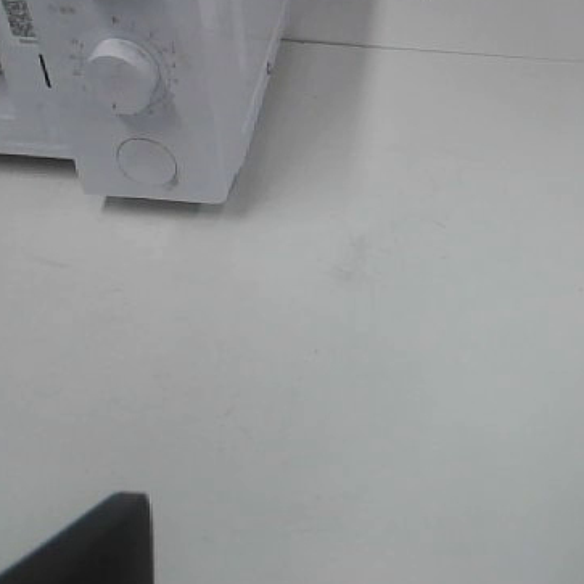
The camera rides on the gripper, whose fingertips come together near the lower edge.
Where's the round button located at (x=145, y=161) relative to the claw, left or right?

Left.

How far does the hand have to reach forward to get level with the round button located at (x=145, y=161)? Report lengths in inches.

16.0 in.

